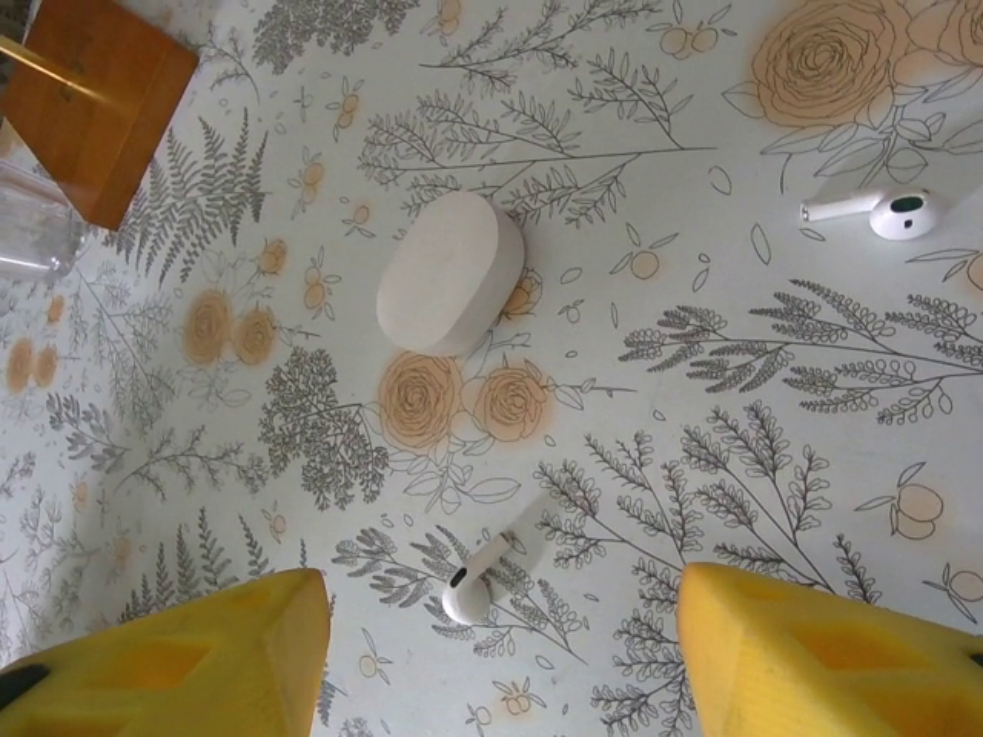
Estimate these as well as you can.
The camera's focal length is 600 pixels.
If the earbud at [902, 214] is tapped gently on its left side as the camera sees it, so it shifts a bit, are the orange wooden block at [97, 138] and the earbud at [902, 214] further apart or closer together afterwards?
Further apart.
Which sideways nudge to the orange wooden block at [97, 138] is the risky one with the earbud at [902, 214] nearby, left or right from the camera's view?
Right.
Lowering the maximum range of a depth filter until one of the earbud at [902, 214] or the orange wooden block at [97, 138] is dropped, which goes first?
The orange wooden block.
